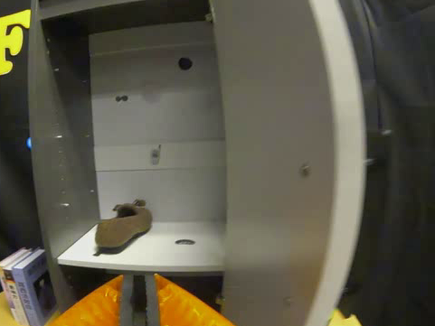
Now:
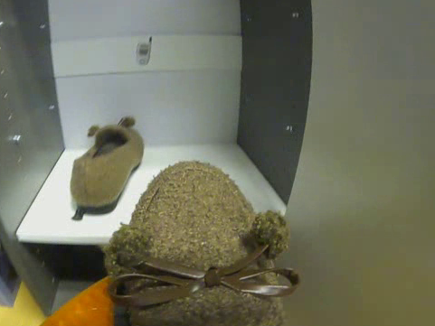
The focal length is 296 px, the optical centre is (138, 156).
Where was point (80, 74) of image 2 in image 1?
[113, 170]
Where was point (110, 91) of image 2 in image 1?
[133, 183]
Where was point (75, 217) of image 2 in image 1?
[95, 254]
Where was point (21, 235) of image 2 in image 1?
[59, 260]
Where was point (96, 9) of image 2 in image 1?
[124, 124]
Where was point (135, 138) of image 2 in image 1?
[144, 213]
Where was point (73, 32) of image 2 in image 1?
[109, 139]
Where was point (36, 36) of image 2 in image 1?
[84, 142]
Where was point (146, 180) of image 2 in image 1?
[149, 240]
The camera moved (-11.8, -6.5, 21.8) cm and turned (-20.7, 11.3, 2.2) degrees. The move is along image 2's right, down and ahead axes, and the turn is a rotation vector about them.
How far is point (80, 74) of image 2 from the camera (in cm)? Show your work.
Match in image 1: (113, 170)
Lens distortion: too large to triangulate
Depth ≈ 51.4 cm
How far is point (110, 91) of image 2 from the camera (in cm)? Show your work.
Match in image 1: (133, 183)
Lens distortion: too large to triangulate
Depth ≈ 53.0 cm
